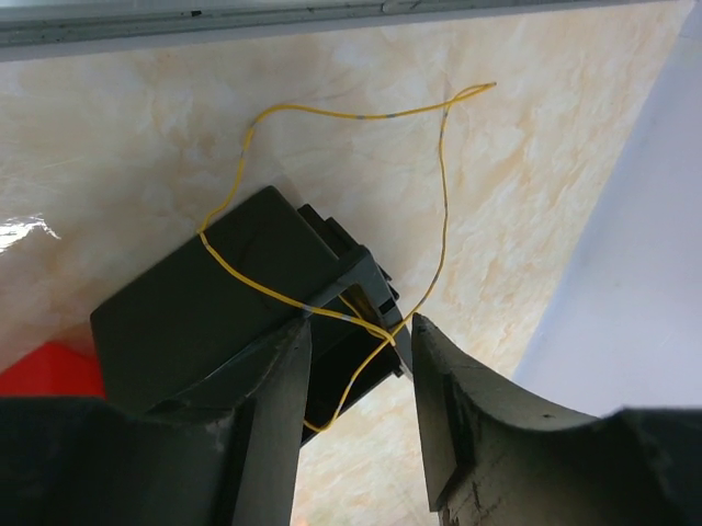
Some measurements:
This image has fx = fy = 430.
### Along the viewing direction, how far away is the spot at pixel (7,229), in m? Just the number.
0.155

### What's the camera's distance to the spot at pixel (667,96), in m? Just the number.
0.349

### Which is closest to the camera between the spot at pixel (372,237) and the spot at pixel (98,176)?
spot at pixel (98,176)

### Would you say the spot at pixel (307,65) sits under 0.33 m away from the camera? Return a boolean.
True

